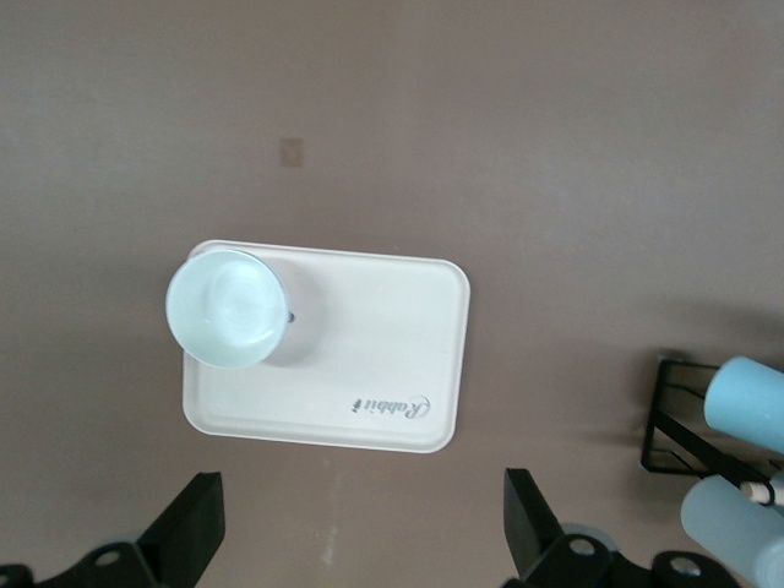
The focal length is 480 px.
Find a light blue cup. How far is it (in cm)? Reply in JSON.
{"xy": [227, 300], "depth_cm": 50.8}
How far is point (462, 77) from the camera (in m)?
0.488
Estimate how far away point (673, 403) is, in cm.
53.6
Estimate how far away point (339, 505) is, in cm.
55.8
